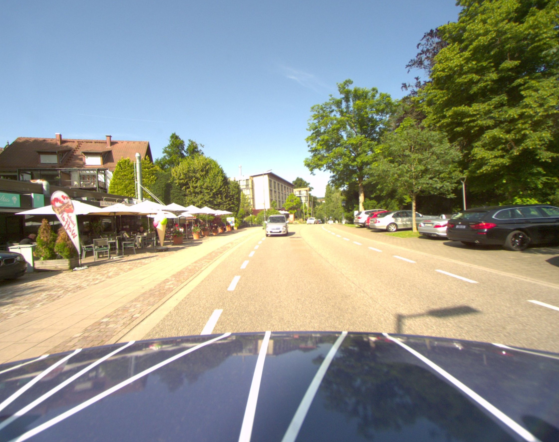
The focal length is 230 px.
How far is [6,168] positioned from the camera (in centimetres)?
2825

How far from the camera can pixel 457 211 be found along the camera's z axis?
60.6m

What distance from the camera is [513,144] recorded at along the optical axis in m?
15.8

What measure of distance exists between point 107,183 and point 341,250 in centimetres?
3614

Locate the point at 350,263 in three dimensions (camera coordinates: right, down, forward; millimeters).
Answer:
(2372, 1426, 7792)

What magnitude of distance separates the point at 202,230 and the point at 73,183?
1022 inches

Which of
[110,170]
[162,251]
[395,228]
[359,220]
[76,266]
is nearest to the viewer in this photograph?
[76,266]

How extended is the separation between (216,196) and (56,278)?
23.8 metres

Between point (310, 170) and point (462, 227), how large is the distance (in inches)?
964

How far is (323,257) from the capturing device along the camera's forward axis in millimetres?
8845

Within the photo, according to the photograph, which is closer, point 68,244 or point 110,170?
point 68,244

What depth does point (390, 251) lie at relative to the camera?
9.93 m

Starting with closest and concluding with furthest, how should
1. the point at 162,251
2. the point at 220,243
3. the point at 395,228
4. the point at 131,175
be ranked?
the point at 162,251 < the point at 220,243 < the point at 395,228 < the point at 131,175

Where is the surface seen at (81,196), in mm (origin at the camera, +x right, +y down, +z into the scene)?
(-15797, -1990, 17239)

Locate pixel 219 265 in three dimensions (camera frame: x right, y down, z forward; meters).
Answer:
(-2.14, 1.54, 7.88)

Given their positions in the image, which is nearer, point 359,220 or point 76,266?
point 76,266

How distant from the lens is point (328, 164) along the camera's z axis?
30.0 m

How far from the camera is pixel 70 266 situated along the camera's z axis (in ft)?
23.7

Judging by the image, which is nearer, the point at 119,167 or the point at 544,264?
the point at 544,264

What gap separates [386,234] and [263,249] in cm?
945

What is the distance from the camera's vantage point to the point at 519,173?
17.3 m

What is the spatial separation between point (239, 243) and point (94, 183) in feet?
102

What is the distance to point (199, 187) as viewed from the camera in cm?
2965
